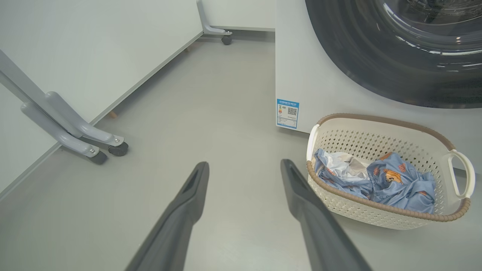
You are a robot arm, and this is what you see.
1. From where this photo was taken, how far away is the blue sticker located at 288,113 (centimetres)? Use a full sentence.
From the lens, the blue sticker located at 288,113 is about 56.8 cm away.
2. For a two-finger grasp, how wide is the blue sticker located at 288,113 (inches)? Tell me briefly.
The blue sticker located at 288,113 is roughly 2.6 in across.
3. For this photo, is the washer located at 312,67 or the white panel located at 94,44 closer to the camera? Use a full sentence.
Of the washer located at 312,67 and the white panel located at 94,44, the shallower in depth is the washer.
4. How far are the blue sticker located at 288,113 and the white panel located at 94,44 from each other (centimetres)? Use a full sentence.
The blue sticker located at 288,113 and the white panel located at 94,44 sit about 73.5 cm from each other.
